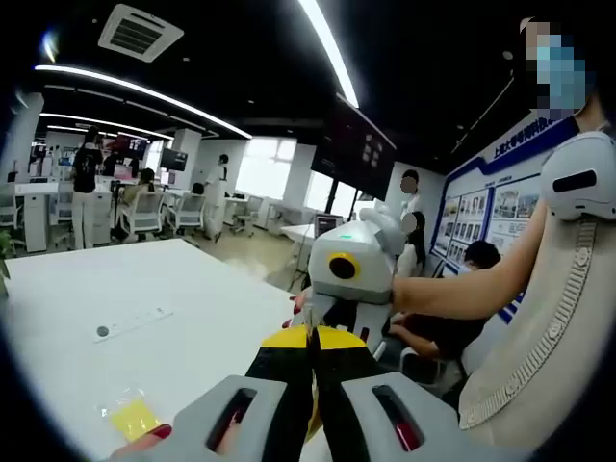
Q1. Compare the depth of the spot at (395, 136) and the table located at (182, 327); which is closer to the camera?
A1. the table located at (182, 327)

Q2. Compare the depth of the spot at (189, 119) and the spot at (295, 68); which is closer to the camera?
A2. the spot at (295, 68)

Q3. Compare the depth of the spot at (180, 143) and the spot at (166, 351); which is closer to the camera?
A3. the spot at (166, 351)

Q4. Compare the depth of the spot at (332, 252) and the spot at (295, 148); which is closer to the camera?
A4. the spot at (332, 252)

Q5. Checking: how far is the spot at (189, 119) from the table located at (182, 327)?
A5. 6.29 metres

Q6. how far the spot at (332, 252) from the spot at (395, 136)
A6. 3.97 metres

